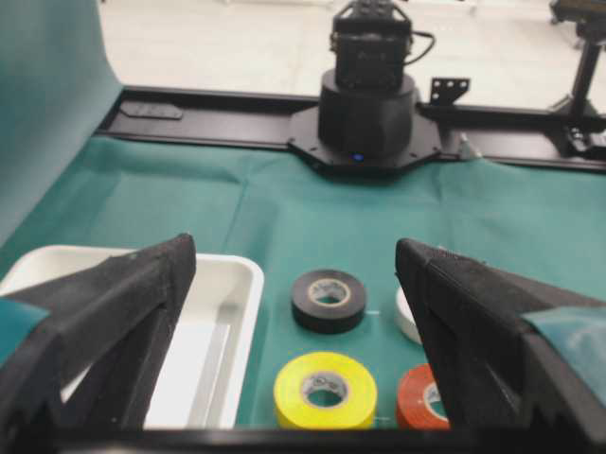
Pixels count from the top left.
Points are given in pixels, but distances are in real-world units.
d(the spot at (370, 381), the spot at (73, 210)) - 415 millimetres
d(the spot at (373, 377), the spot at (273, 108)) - 567 millimetres
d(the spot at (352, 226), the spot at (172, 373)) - 265 millimetres
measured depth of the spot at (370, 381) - 453 millimetres
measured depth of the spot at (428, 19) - 3986 millimetres
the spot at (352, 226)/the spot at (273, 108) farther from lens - the spot at (273, 108)
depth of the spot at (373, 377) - 481 millimetres
